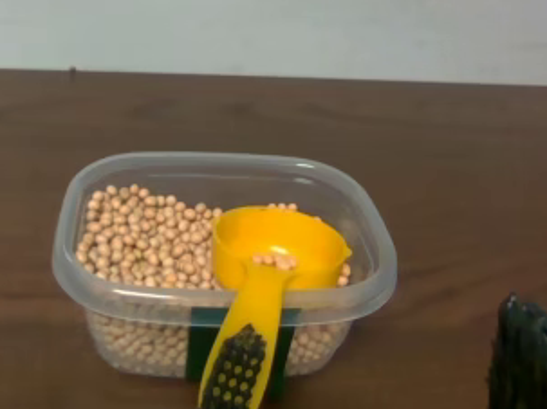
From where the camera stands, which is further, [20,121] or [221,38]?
[221,38]

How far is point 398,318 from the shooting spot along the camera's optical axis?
35.7 cm

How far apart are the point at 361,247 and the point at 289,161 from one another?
69 mm

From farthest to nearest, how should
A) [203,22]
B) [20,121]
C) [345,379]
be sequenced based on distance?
[203,22], [20,121], [345,379]

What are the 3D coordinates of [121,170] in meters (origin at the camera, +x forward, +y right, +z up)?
(0.313, -0.083, 0.019)

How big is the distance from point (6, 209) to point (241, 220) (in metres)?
0.180

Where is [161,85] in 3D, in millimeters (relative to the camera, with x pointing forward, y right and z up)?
(572, -113, 119)

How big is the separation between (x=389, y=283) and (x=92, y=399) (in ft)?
0.483

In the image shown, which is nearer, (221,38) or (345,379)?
(345,379)

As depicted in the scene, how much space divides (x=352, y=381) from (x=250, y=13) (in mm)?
398

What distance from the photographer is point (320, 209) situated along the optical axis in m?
0.335

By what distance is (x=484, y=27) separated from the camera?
0.655 m

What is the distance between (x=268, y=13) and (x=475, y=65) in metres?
0.247

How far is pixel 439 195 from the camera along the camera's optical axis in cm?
48.1

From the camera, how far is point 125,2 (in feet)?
1.803

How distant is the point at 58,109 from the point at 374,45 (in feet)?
1.112

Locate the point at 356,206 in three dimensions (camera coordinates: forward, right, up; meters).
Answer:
(0.315, 0.042, 0.000)

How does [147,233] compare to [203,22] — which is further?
[203,22]

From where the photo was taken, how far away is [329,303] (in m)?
0.253

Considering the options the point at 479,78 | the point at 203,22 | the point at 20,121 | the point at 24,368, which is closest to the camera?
the point at 24,368

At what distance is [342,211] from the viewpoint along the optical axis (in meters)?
0.325

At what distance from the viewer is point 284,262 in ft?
1.014

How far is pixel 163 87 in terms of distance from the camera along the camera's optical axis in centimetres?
56.9
